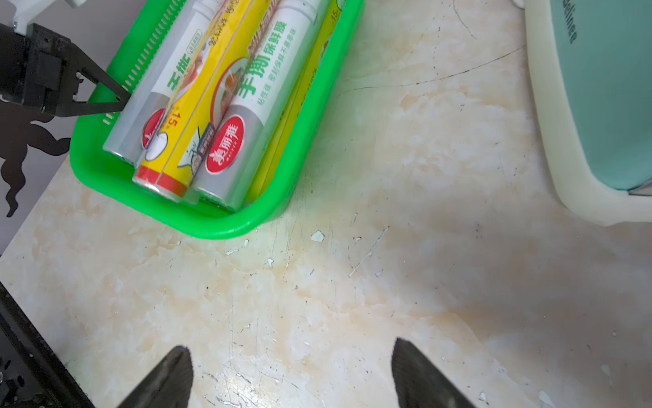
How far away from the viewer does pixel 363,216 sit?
28 cm
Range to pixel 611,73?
20 cm
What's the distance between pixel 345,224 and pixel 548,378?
18 cm
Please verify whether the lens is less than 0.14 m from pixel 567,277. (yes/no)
no
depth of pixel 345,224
28 cm
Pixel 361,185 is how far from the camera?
29 cm
